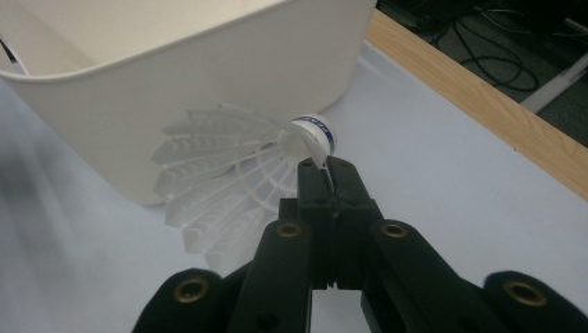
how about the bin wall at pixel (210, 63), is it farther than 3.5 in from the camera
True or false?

True.

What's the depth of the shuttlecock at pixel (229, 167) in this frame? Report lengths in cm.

About 15.0 cm.

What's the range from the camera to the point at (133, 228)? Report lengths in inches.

About 9.4 in.

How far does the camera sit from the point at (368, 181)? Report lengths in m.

About 0.278 m.

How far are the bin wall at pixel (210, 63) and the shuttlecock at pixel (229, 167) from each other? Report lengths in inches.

About 2.3 in.

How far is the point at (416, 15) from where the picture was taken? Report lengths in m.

About 1.515 m.

